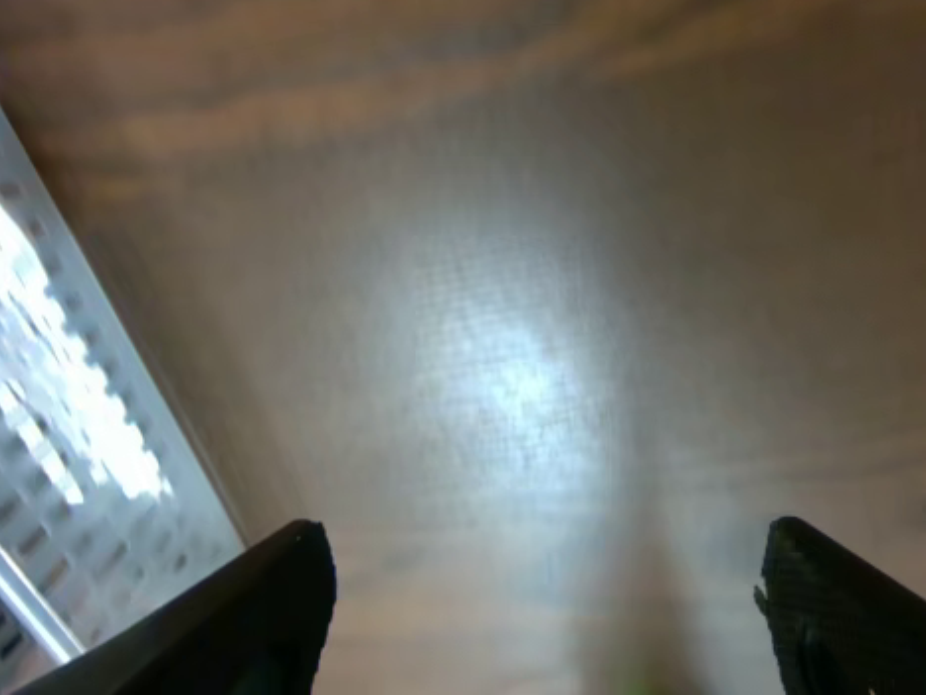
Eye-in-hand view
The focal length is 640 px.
1. The white basket @ (8,397), left or right of the fingertips, and how much?
17.3 cm to the left
2. How far forward of the tool tip is the white basket @ (8,397), along the tool axis?
About 10.8 cm
